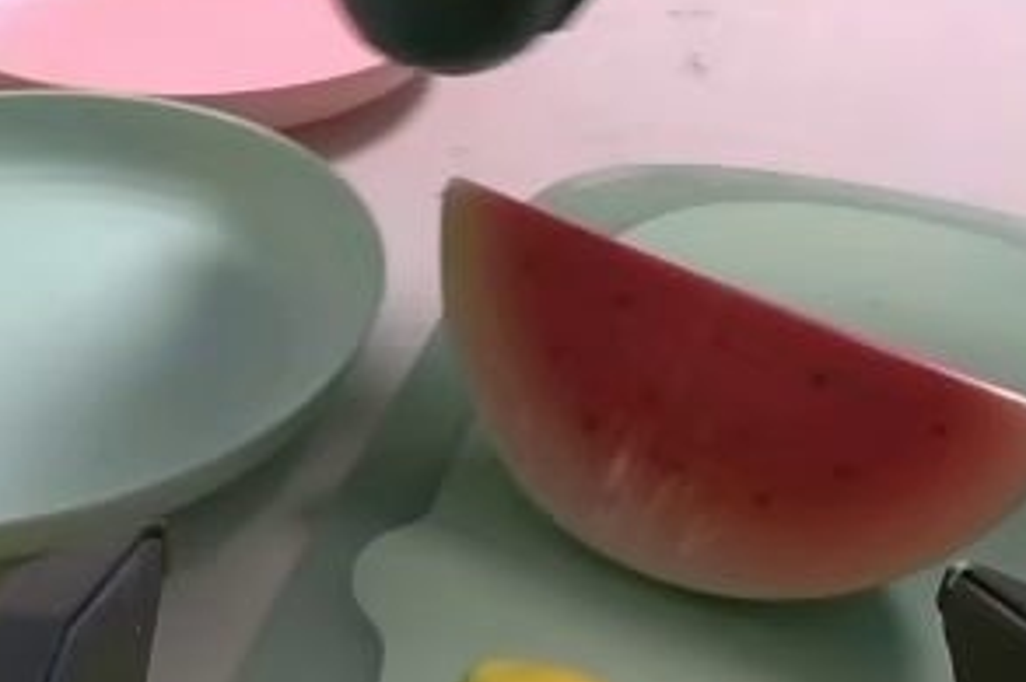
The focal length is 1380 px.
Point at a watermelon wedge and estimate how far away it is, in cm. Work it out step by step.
Location: (726, 442)
Opposite edges: (454, 338), (973, 539)
Size in the image = sqrt((973 - 454)^2 + (539 - 338)^2) = 557 px
Actual size ≈ 11.4 cm
Distance from the camera = focal length * actual size / size in the image = 1380 * 11.4 / 557 = 28.2 cm
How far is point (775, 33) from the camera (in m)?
0.532
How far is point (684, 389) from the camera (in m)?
0.277
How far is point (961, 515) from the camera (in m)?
0.262
